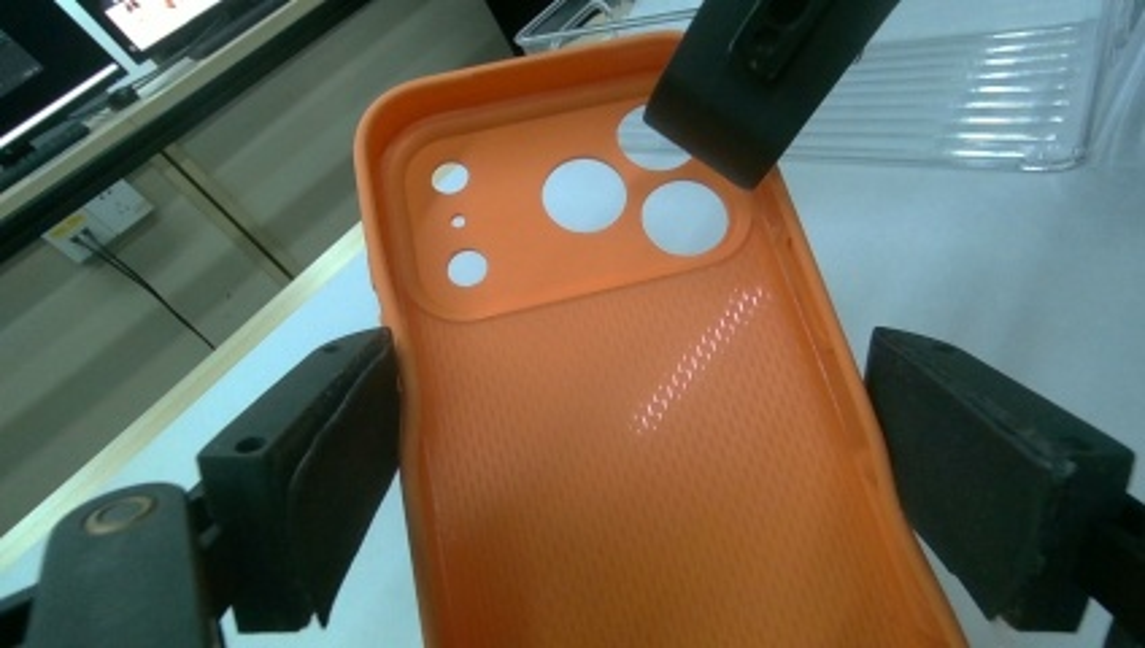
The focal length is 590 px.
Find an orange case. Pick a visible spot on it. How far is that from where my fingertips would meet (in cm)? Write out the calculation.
Where the fingertips would meet: pixel (623, 363), depth ~ 11.4 cm
Orange case: pixel (654, 506), depth ~ 8.8 cm
Forward = object depth - fingertip depth = 8.8 - 11.4 = -2.6 cm
Right of the fingertips ~ 0.3 cm
Down from the fingertips ~ 2.0 cm
Straight-line distance = sqrt(forward**2 + right**2 + down**2) = sqrt((-2.6)**2 + 0.3**2 + 2.0**2) = 3.3 cm
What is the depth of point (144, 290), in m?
1.214
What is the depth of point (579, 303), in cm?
9.8
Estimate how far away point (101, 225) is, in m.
1.133
